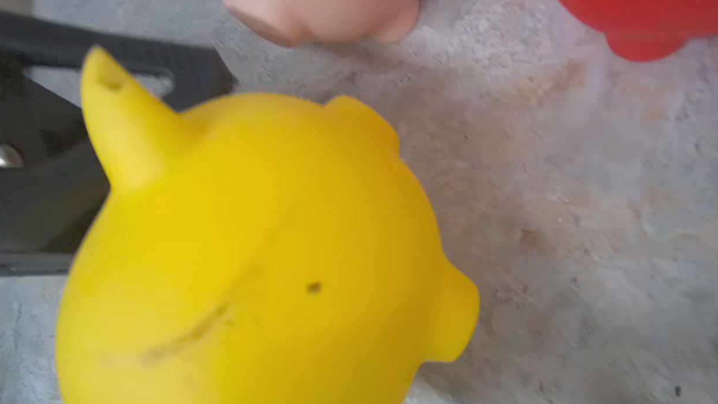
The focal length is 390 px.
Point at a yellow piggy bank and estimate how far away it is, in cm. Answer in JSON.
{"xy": [267, 292], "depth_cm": 8.1}
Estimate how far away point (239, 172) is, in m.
0.085
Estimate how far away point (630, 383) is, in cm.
13.8
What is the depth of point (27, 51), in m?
0.125
